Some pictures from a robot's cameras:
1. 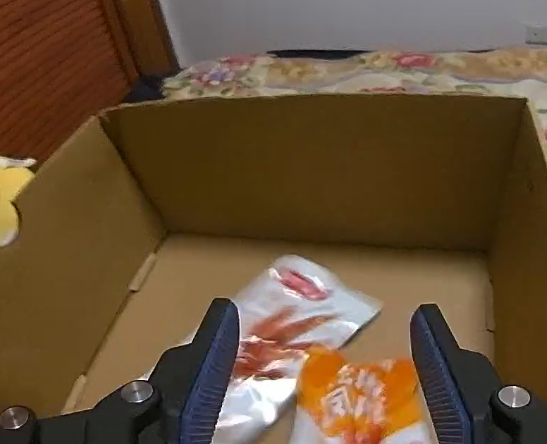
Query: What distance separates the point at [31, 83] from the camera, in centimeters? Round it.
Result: Close to 87 centimeters.
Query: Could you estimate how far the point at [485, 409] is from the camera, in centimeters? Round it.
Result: It's roughly 7 centimeters from the lens.
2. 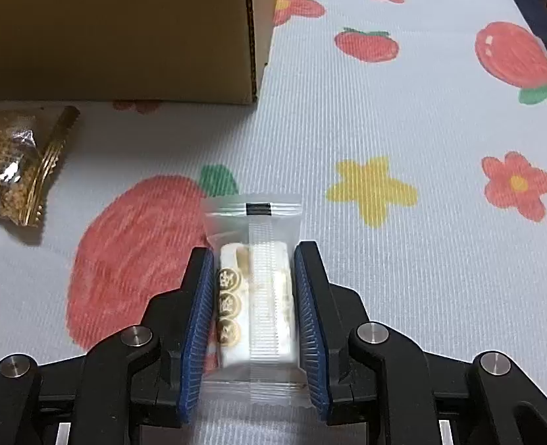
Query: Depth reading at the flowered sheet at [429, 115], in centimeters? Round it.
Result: 17 centimeters, roughly.
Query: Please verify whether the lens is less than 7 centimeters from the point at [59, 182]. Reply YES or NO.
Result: NO.
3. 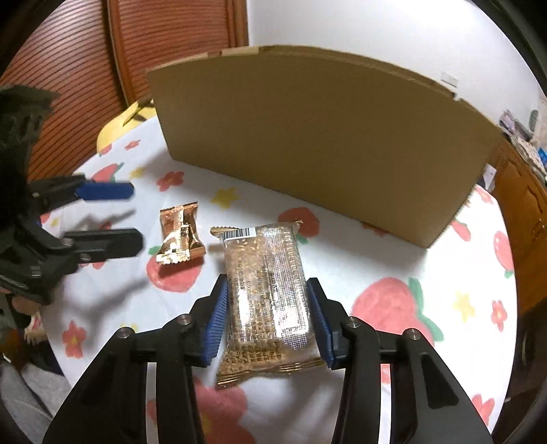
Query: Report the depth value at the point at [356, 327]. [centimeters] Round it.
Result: About 7 centimeters.
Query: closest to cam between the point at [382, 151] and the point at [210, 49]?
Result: The point at [382, 151], it seems.
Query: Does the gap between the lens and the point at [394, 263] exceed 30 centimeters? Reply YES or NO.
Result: NO.
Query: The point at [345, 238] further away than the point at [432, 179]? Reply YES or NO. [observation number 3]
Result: YES.
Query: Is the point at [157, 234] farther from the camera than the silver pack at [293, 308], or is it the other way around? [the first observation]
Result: The farther one is the point at [157, 234].
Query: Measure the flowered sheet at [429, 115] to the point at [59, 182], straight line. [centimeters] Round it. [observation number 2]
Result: That's roughly 16 centimeters.
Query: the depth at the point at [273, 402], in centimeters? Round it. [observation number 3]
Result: Roughly 9 centimeters from the viewpoint.
